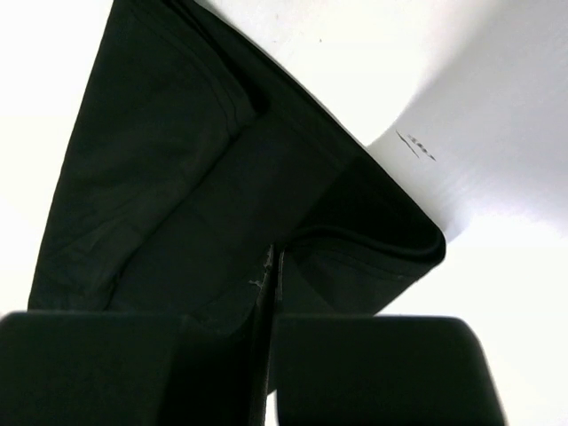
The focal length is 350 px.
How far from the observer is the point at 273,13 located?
0.17m

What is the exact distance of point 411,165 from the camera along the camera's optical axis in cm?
17.4

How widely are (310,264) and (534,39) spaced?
5.76 inches

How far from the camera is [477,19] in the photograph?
14.0cm

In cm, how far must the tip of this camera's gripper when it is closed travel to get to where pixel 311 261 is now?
5.7

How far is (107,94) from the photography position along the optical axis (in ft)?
0.75

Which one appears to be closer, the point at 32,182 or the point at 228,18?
the point at 228,18

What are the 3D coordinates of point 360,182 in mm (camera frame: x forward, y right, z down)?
(183, 36, -15)

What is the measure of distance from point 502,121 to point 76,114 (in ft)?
0.94

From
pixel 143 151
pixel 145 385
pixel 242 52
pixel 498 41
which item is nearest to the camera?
pixel 145 385

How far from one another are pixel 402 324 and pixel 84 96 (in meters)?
0.27

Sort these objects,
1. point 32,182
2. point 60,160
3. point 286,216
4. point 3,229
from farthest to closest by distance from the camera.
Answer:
1. point 3,229
2. point 32,182
3. point 60,160
4. point 286,216

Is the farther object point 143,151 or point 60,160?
point 60,160

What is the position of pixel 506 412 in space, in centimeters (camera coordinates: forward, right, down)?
(20.6, 12.9, 12.1)

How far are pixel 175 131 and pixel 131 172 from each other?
0.06 metres

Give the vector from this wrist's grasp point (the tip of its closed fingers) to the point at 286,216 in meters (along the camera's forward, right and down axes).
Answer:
(0.064, 0.002, -0.015)

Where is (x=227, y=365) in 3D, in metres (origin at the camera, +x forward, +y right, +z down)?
(0.050, -0.009, 0.022)

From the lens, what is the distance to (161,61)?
0.20 meters

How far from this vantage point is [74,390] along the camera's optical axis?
1.17 inches

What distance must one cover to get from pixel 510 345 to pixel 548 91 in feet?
0.43

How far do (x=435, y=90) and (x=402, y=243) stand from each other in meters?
0.08

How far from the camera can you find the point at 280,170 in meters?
0.20

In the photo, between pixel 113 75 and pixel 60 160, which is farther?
pixel 60 160

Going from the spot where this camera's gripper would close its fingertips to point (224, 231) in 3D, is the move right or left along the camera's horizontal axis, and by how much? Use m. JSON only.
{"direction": "left", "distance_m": 0.041}

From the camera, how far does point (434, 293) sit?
19.6cm

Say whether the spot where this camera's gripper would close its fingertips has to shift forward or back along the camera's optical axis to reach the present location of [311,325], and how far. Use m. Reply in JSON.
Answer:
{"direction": "back", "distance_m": 0.116}

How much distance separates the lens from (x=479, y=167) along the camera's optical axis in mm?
161
